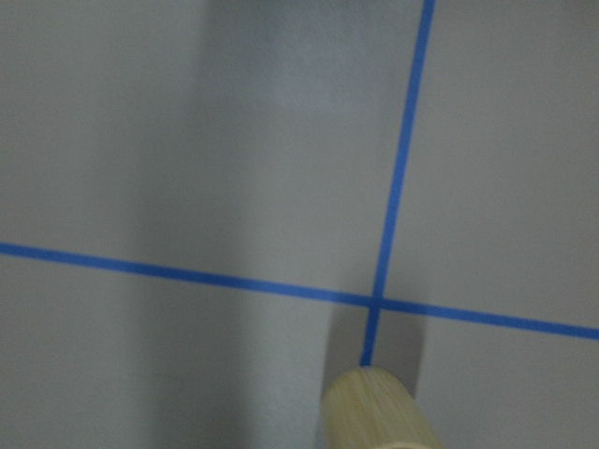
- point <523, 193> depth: 37.7 cm
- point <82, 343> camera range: 37.1 cm
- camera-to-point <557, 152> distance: 37.7 cm
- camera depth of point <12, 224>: 36.7 cm
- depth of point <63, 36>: 36.4 cm
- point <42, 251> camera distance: 36.8 cm
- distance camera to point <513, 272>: 37.8 cm
